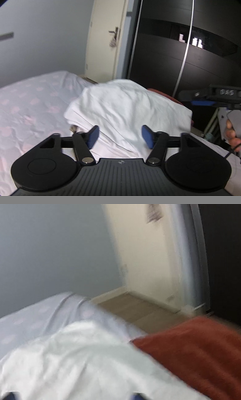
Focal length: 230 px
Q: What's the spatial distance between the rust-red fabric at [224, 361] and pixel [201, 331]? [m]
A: Around 0.09 m.
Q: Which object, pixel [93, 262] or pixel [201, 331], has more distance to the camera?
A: Pixel [93, 262].
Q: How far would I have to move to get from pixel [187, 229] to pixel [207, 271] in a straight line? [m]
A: Approximately 0.36 m.
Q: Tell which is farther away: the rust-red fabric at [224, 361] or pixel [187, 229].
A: It's pixel [187, 229].
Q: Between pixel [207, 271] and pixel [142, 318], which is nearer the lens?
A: It's pixel [207, 271].
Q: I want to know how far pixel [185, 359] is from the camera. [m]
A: 0.39 m from the camera.
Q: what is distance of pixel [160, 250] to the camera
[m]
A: Maybe 2.00 m.
